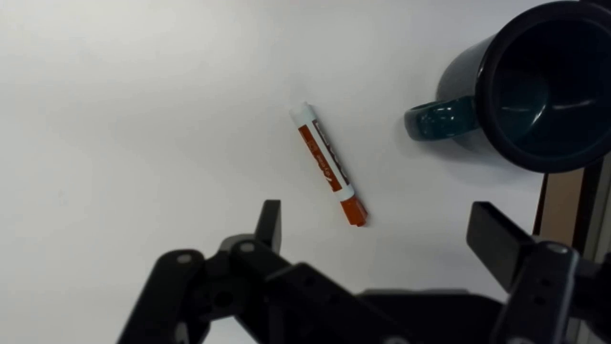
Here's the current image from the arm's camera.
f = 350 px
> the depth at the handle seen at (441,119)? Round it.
Around 24 centimeters.
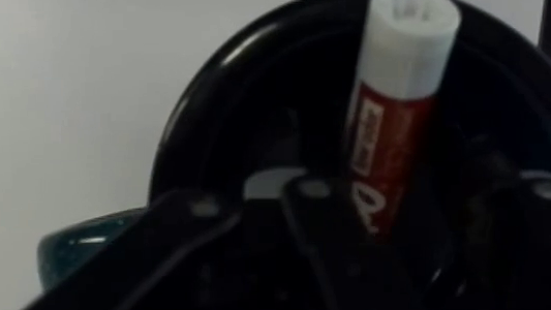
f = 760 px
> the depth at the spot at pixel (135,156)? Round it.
Around 25 centimeters.
